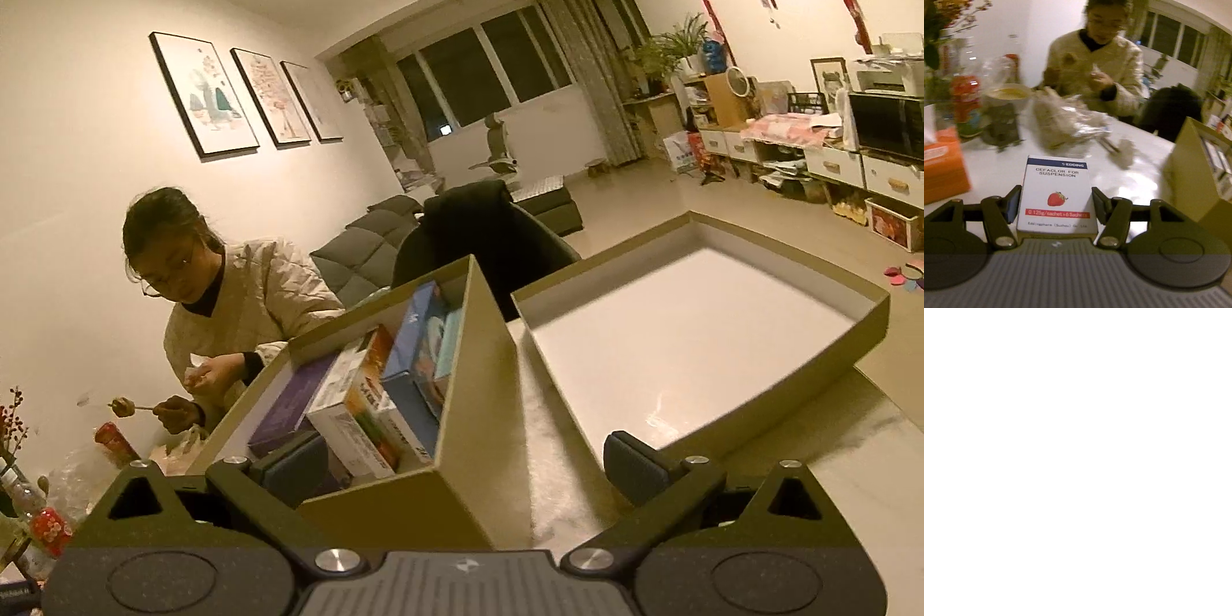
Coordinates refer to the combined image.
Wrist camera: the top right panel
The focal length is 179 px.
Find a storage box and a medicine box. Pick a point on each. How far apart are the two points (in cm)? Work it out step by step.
Storage box: pixel (1199, 172), depth ≈ 21.1 cm
Medicine box: pixel (1056, 193), depth ≈ 12.7 cm
Gap in the image plane ≈ 22.2 cm
Depth gap = 21.1 − 12.7 = 8.4 cm
Straight-line distance = √(gap in the image plane² + depth gap²) = √(22.2² + 8.4²) = 23.7 cm
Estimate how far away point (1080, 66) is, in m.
0.660
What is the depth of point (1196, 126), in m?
0.336
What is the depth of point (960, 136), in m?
0.314
